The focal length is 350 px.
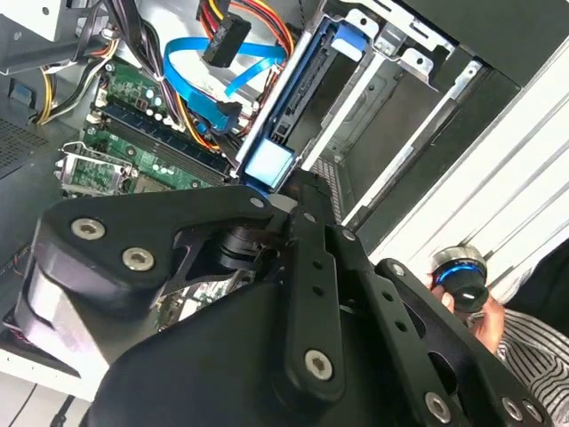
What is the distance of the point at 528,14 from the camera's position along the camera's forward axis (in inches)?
6.13

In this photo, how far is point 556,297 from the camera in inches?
26.45

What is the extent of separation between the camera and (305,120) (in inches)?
8.18

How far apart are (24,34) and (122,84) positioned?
0.408ft

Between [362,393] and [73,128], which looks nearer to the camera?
[362,393]

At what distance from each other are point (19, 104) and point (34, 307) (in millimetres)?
382

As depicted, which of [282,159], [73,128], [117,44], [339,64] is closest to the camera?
[339,64]

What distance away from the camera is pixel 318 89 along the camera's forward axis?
0.648 feet

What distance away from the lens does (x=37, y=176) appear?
0.33 meters

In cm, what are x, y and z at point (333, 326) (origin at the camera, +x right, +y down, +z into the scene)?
(1.1, 2.4, 7.3)

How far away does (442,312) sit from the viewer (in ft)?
0.34

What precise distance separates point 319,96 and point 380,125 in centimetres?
13.4

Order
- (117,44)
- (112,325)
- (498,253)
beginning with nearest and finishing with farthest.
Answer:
(112,325)
(117,44)
(498,253)

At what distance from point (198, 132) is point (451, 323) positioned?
0.880ft

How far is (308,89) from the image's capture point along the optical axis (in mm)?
198

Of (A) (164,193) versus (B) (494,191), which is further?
(B) (494,191)

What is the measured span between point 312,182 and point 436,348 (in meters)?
0.08

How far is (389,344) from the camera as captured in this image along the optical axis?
3.02 inches

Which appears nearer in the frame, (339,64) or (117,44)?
(339,64)

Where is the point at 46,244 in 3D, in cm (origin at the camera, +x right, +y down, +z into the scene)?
(-4.4, 0.6, 6.5)

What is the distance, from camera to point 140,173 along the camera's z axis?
0.38m

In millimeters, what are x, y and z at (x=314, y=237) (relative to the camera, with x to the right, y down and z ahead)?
(10, 8, 109)

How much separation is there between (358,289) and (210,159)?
0.920ft
